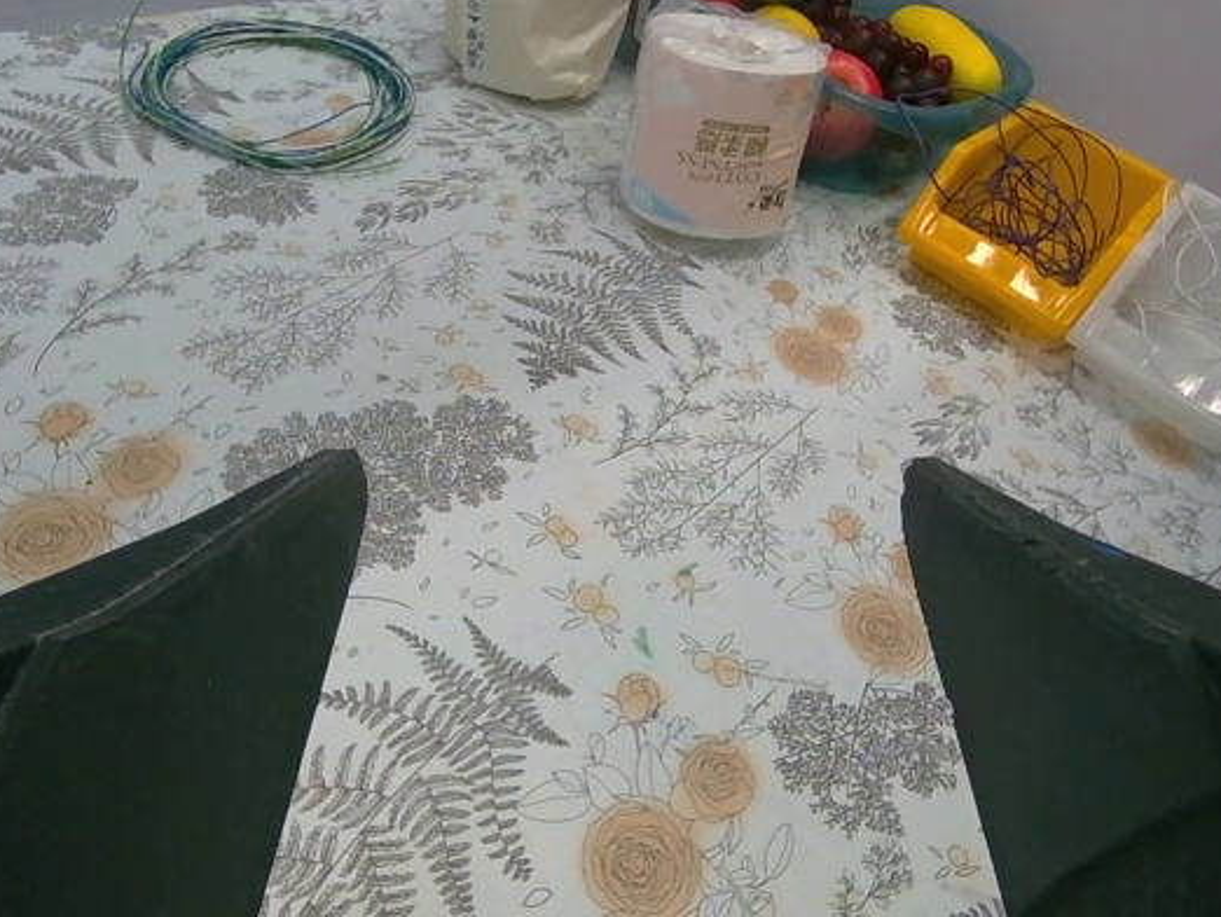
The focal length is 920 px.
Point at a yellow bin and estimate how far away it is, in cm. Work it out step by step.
Location: (981, 267)
Edges: (947, 160), (1117, 267)
Span in the image = sqrt((1117 - 947)^2 + (267 - 160)^2) = 201 px
Physical span: about 12.1 cm
Depth = focal length * physical span / span in the image = 920 * 12.1 / 201 = 55.4 cm
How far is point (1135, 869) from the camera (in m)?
0.080
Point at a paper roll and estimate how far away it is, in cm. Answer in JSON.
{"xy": [728, 85], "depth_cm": 49.5}
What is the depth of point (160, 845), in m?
0.088
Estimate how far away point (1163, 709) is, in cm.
7.6
